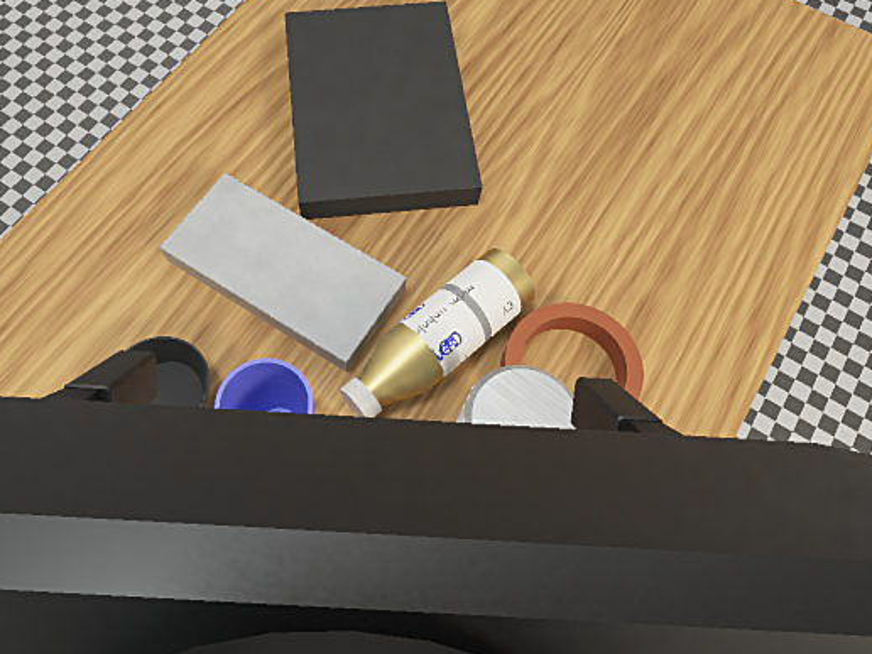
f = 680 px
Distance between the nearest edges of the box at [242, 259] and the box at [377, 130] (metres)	0.007
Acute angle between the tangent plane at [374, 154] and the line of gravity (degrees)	90
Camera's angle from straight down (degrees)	23
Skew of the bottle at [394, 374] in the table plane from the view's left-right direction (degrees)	43
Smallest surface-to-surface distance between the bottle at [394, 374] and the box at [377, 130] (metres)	0.059
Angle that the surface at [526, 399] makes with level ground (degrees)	0
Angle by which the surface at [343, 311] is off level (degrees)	0
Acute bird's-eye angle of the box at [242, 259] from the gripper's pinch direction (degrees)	30
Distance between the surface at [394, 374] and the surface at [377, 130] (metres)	0.219
